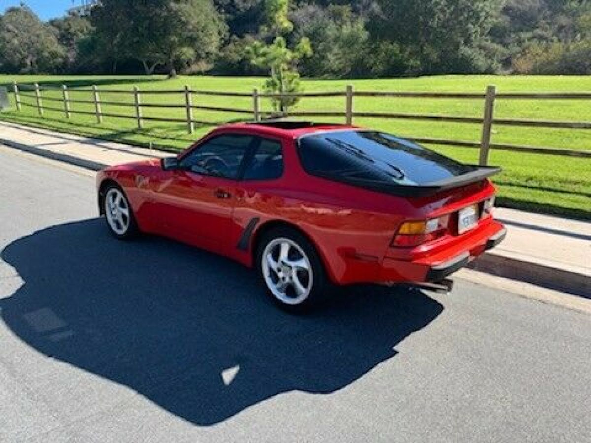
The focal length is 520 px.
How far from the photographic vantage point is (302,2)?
6888cm

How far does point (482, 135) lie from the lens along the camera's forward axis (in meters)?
7.83

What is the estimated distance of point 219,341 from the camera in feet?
12.0

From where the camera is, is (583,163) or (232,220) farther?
(583,163)

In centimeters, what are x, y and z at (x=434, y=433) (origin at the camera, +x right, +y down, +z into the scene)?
(73, 112, 271)

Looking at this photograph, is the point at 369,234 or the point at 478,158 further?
the point at 478,158

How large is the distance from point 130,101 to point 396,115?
887 inches

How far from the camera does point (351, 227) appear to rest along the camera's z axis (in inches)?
141

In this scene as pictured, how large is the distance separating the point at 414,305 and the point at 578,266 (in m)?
1.64

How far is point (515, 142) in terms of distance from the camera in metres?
10.6

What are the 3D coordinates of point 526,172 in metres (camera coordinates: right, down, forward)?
(3.61, -0.77, 8.06)

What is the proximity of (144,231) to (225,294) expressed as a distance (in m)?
1.62

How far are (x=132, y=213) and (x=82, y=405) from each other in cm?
295

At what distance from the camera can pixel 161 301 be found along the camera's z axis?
14.2ft

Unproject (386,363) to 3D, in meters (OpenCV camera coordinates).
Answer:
(0.60, 0.93, 3.38)

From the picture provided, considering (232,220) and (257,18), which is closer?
(232,220)

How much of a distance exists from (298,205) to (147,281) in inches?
69.4

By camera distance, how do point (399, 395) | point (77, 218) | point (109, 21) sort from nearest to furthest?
point (399, 395) → point (77, 218) → point (109, 21)

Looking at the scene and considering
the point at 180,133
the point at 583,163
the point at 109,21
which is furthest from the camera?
the point at 109,21

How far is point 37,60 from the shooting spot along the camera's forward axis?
7400cm

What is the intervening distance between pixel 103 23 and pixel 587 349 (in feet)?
169

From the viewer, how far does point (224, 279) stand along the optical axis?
477 cm

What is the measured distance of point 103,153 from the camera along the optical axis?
11750 mm
